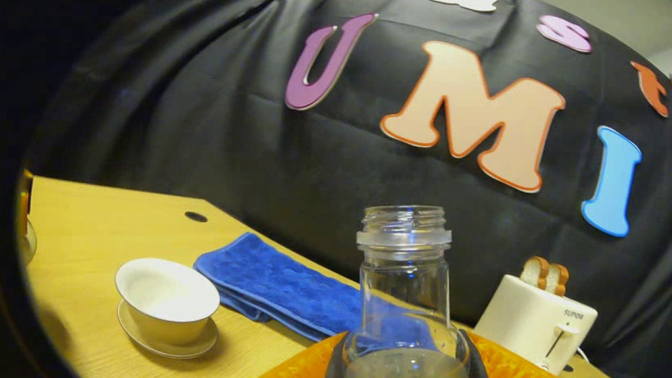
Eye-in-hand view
From the viewpoint of this photo, the spot at pixel (473, 355) is 8.0cm away.
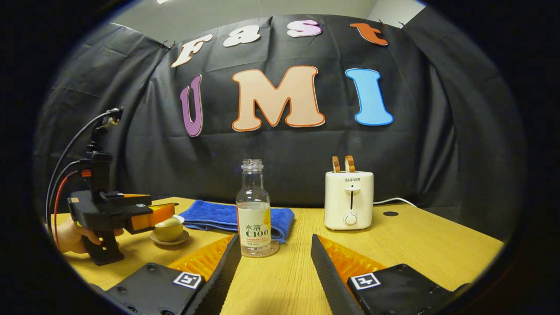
From the viewpoint of this photo, the spot at pixel (250, 212) is 26.6cm away.
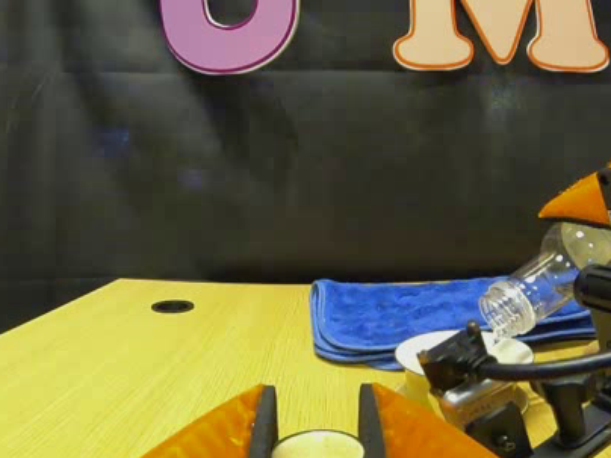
From the viewpoint of this photo, the spot at pixel (123, 324) is 50.3cm away.
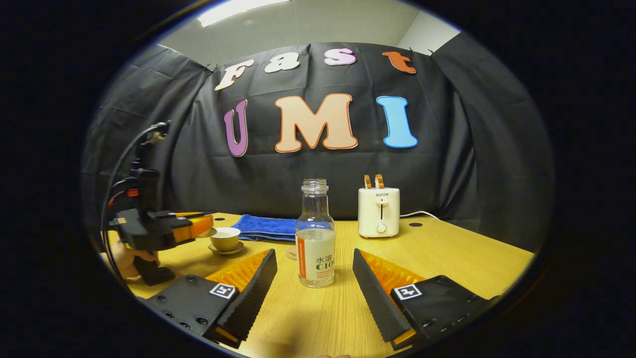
From the viewpoint of this photo, the spot at pixel (381, 116) is 62.4cm away.
